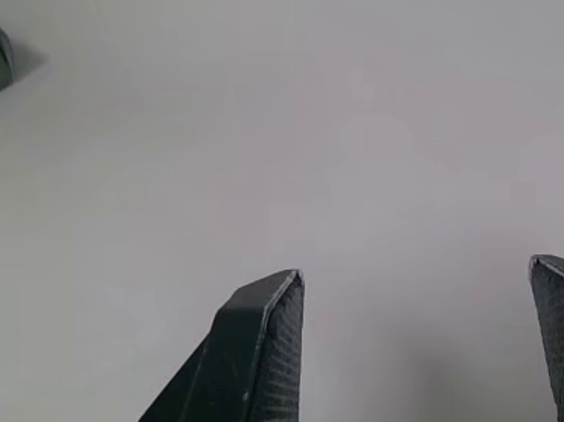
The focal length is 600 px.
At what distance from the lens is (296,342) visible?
0.091 m

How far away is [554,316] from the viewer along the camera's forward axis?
8.6 centimetres

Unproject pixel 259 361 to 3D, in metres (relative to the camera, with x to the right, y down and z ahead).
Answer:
(-0.002, 0.017, 0.069)

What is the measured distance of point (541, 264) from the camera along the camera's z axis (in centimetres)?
9.2

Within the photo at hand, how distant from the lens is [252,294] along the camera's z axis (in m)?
0.083

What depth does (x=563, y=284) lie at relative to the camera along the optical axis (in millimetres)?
82

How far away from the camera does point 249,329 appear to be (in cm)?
7.3

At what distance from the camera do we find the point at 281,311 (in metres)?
0.081

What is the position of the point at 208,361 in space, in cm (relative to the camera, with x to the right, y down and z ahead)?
(-0.8, 1.7, 7.0)

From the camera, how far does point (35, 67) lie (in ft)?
0.885

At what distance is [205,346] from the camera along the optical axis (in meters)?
0.072
